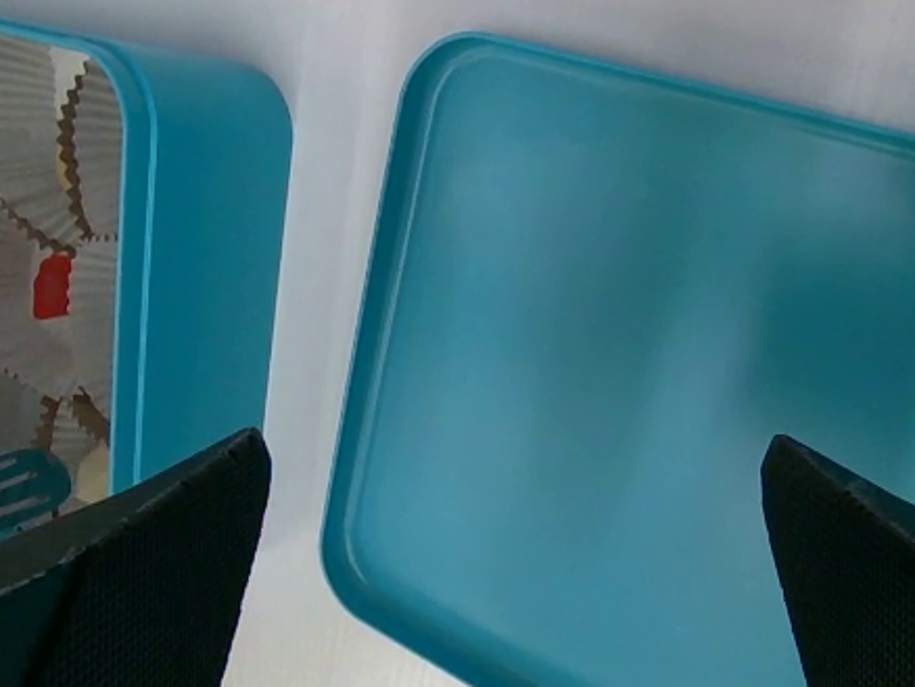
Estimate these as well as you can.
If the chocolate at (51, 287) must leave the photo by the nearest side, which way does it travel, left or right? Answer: Left.
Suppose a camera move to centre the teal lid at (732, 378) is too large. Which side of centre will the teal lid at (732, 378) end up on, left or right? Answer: Left.
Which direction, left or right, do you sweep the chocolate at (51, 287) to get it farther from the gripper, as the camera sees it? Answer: Left.
